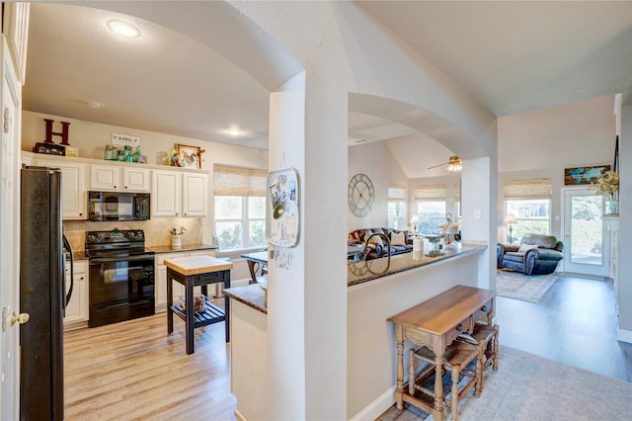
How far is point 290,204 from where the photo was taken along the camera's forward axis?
1.38 meters

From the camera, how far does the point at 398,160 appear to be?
9.07 meters

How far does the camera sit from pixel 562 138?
6.31 metres

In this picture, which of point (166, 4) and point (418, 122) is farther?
point (418, 122)

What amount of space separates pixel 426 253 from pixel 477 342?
2.66 ft

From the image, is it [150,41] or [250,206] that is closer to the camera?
[150,41]

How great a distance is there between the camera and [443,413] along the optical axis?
77.8 inches

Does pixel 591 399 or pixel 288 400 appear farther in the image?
pixel 591 399

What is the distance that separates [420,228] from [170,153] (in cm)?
757

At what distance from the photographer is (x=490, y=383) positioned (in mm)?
2428

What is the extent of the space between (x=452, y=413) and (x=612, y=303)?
447 centimetres

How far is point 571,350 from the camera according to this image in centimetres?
304

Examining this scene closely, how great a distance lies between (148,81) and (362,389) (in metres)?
3.05

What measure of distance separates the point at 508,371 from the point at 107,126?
17.6 ft

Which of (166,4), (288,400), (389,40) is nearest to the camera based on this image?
(166,4)

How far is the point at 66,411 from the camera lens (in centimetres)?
209

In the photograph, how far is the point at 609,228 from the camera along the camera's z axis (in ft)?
12.7

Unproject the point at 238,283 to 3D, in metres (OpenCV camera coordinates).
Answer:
(-1.36, 1.27, 5.17)

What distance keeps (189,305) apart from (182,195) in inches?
79.8

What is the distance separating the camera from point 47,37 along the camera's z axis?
6.43 feet

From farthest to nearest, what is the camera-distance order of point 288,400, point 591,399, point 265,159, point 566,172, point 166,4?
1. point 566,172
2. point 265,159
3. point 591,399
4. point 288,400
5. point 166,4

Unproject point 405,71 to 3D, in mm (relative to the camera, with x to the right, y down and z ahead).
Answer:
(612, -950, 2016)

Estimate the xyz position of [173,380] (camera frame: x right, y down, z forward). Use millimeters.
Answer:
(-1195, 1427, 2465)
